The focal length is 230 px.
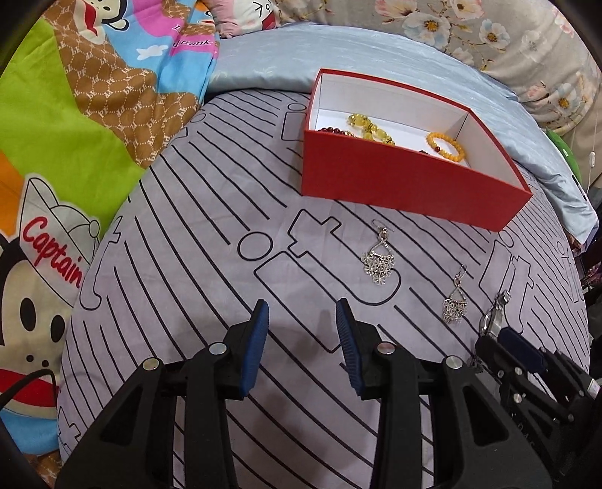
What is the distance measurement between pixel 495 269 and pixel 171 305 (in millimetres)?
283

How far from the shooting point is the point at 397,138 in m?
0.259

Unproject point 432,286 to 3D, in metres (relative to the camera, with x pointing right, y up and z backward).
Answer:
(0.103, -0.033, -0.158)

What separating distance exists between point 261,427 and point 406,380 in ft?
0.336

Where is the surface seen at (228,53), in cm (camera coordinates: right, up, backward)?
(-16.1, 42.5, -36.8)

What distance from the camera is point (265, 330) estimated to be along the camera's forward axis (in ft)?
0.361

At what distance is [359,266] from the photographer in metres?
0.165

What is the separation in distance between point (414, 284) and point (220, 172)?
7.87 inches

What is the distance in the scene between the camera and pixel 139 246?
0.530 ft

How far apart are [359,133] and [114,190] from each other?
29.6 cm

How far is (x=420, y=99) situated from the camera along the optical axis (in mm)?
244

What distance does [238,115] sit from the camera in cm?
27.2

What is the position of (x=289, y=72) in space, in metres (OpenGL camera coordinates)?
(-0.018, 0.272, -0.292)

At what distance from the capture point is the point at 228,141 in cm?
23.7

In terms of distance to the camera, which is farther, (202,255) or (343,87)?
(343,87)

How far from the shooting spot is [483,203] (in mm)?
162

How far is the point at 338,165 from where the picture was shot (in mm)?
164

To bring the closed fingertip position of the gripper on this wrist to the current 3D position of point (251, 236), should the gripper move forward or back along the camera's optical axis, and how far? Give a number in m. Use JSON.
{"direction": "forward", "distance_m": 0.043}

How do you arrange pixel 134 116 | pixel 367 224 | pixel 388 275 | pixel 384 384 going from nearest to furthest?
pixel 384 384, pixel 388 275, pixel 367 224, pixel 134 116

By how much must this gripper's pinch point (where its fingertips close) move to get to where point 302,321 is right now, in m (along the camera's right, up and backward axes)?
(0.001, -0.015, -0.013)

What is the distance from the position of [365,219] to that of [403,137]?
0.166 metres

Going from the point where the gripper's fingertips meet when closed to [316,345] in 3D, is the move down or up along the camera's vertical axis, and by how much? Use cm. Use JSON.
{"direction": "down", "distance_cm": 2.9}

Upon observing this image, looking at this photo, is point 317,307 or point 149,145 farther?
point 149,145

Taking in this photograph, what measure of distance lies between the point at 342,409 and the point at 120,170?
12.87 inches

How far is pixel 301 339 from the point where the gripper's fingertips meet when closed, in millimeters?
26

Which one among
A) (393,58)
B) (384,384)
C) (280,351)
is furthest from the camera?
(393,58)
